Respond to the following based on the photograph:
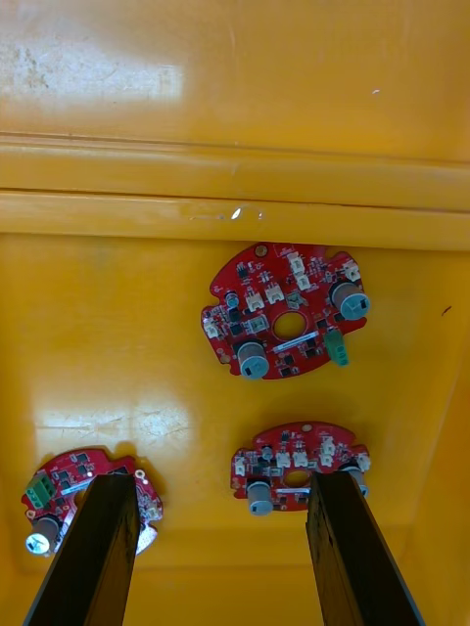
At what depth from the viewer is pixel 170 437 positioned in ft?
0.828

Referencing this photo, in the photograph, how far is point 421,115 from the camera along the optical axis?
0.192 m

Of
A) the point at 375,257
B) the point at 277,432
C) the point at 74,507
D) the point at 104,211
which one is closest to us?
the point at 104,211

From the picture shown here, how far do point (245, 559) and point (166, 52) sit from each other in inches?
13.43

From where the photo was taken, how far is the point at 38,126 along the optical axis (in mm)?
186

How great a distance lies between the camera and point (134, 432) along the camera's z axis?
250 millimetres

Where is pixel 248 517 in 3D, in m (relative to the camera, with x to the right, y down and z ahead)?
(0.017, 0.158, 0.281)

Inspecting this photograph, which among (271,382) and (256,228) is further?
(271,382)

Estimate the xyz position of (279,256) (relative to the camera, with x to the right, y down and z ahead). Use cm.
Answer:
(2.8, -2.4, 19.9)

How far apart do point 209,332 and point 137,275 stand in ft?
0.165

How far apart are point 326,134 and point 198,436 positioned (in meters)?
0.196

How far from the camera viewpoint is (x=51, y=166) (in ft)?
0.436

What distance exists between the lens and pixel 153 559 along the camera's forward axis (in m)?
0.292

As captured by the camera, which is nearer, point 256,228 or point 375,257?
point 256,228

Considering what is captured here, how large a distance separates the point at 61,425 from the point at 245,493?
0.132 metres

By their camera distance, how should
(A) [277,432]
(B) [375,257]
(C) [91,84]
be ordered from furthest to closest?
(A) [277,432], (B) [375,257], (C) [91,84]

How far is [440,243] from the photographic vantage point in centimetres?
14.9

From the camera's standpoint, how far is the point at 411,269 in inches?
8.65

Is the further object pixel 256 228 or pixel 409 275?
pixel 409 275

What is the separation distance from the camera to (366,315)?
0.228 metres

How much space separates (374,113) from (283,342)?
130 mm

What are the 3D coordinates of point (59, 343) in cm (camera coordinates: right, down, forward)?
(-9.8, 2.4, 22.5)

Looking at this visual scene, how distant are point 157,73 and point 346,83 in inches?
3.59
